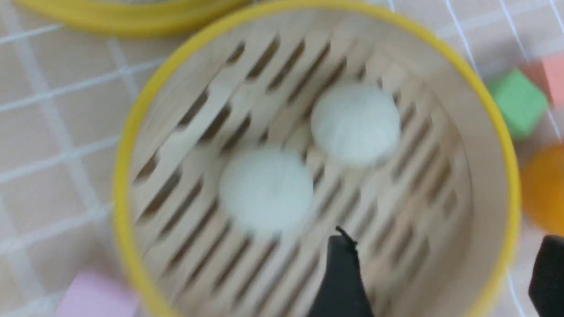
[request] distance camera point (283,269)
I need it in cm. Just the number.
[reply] 24
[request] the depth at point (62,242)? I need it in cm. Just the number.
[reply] 24
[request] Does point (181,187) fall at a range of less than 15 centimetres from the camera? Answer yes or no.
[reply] no
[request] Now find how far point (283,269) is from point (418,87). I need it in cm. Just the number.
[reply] 14
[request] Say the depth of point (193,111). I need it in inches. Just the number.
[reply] 10
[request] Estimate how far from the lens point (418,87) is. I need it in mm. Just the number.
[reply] 257
